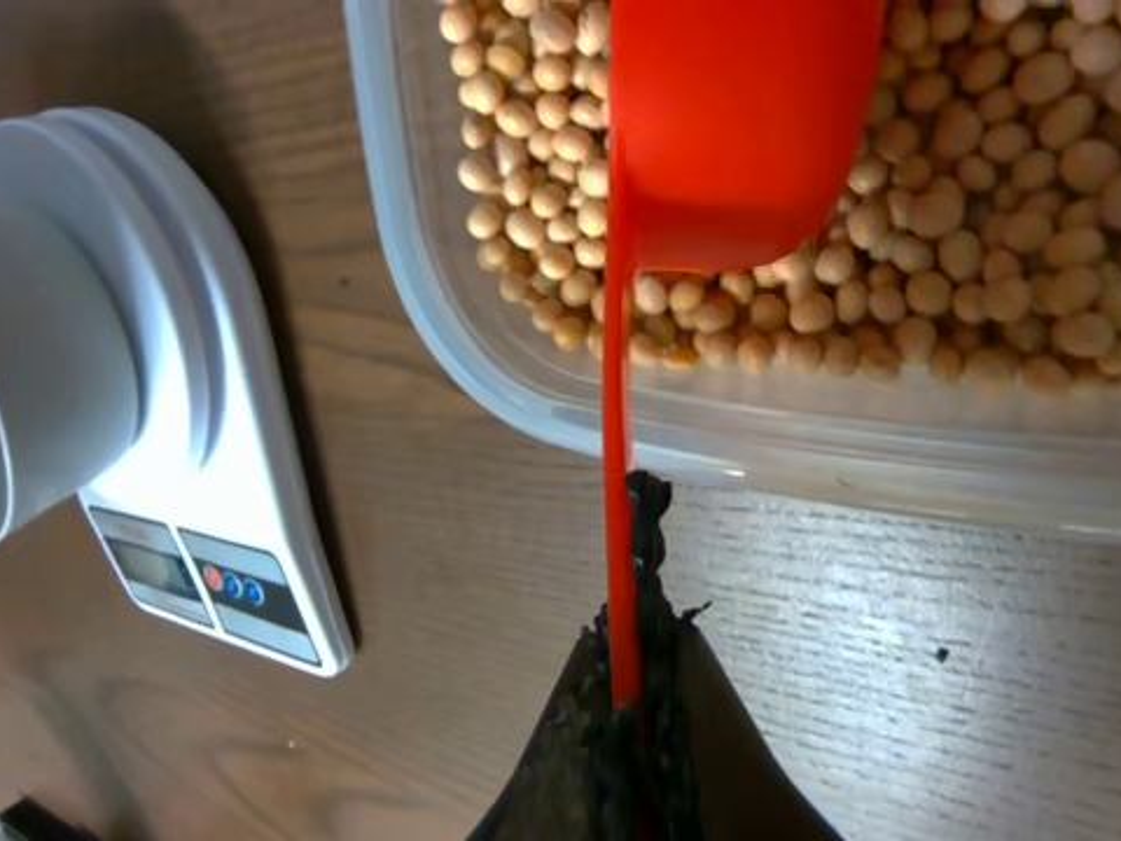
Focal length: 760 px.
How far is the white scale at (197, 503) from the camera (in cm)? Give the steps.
Real size ≈ 22.1 cm
Edges: (57, 109), (274, 659)
Size in pixels = √((274 - 57)² + (659 - 109)²) = 591 px
Distance from the camera = focal length × real size / size in pixels = 760 × 22.1 / 591 = 28.4 cm
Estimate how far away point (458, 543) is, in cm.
25.8
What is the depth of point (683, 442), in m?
0.12
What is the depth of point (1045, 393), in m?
0.10
